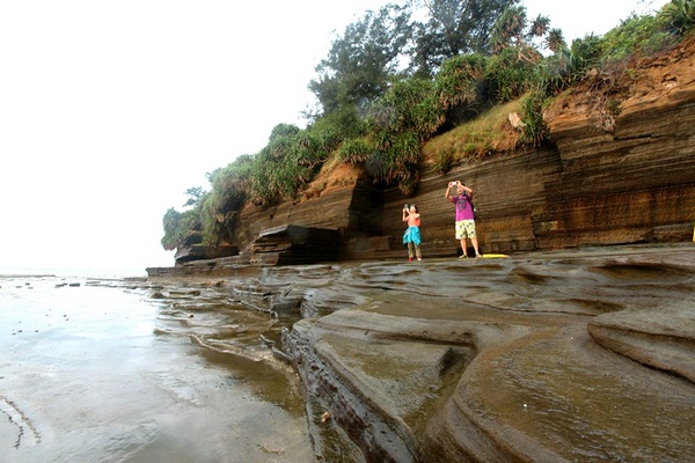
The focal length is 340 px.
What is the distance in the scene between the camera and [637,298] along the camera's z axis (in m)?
2.61

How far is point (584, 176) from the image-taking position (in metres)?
6.37

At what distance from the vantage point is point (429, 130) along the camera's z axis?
10031 mm

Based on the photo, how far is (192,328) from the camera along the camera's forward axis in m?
5.11

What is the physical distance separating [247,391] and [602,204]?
673cm

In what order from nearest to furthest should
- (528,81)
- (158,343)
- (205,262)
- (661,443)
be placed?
1. (661,443)
2. (158,343)
3. (528,81)
4. (205,262)

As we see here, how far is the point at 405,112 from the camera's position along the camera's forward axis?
10516mm

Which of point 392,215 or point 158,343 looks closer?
point 158,343

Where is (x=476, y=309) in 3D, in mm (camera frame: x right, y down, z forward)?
(1240, 751, 3252)

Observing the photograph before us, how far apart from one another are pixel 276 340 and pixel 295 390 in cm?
147

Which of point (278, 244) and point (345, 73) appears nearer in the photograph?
point (278, 244)

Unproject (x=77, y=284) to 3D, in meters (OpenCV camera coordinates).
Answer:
(-13.35, 2.60, 16.72)

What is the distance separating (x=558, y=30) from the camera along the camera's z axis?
34.3 ft

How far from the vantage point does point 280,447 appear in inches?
74.3

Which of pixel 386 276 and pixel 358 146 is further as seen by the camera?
pixel 358 146

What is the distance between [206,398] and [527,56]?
36.6ft

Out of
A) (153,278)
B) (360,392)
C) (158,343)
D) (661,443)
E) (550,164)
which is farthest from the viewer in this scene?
(153,278)

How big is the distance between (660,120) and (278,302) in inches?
283

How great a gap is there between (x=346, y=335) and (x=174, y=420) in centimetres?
142

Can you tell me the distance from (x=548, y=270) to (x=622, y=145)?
13.0 feet

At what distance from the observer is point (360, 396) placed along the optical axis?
1.90 meters

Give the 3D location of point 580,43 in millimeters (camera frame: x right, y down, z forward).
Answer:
(4749, -3830, 6891)

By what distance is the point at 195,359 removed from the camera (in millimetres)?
3490
